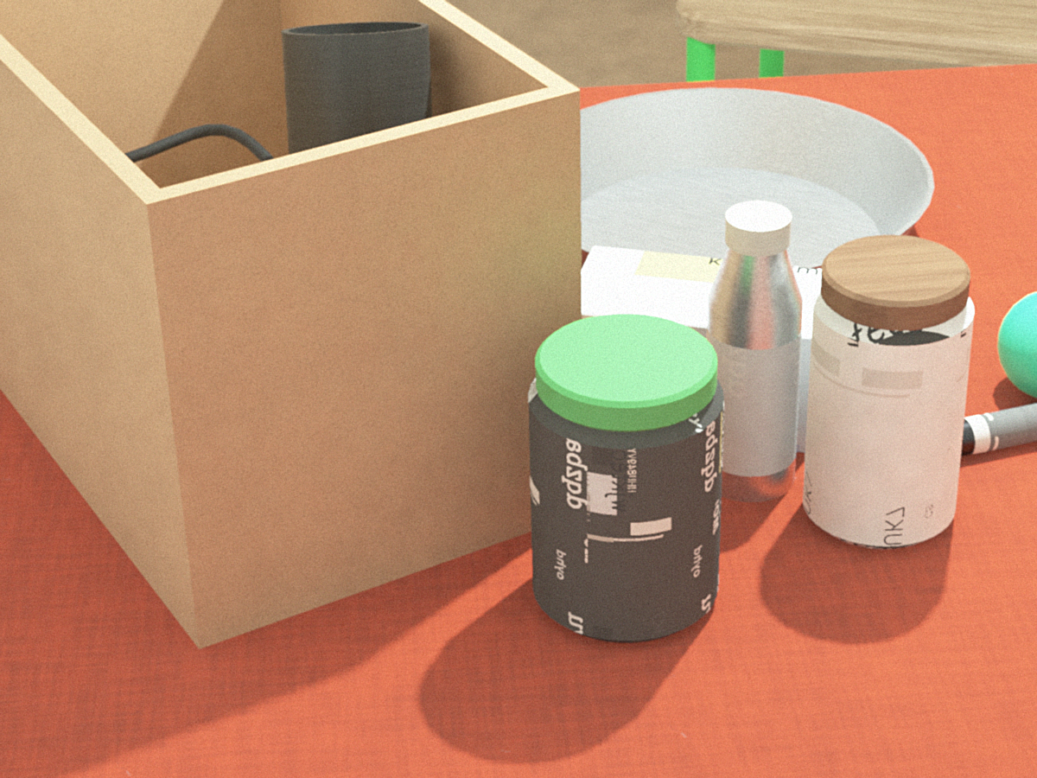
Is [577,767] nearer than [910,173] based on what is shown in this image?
Yes

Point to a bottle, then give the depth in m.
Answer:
(757,352), 1.060 m

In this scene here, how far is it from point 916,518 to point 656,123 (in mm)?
425

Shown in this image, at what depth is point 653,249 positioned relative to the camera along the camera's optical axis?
131.8 cm

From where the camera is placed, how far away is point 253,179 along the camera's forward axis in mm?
920

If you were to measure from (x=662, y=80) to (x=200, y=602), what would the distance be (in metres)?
2.274

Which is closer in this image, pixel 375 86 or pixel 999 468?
pixel 375 86

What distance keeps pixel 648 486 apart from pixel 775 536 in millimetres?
137

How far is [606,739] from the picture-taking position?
0.957m

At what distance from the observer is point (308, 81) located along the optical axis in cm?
103.1

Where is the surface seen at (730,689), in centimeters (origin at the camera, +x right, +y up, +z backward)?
(9.1, -12.9, -98.3)

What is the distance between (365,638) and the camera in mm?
1019

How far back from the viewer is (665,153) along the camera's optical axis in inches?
55.29

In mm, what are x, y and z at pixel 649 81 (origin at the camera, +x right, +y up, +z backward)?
(182, 427, -3188)

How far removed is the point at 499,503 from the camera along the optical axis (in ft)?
3.505

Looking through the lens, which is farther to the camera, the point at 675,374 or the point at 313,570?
the point at 313,570

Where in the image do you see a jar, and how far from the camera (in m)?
[887,391], 1.017 m

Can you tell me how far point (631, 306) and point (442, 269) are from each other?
0.170 metres

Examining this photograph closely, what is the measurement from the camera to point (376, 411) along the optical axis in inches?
39.61
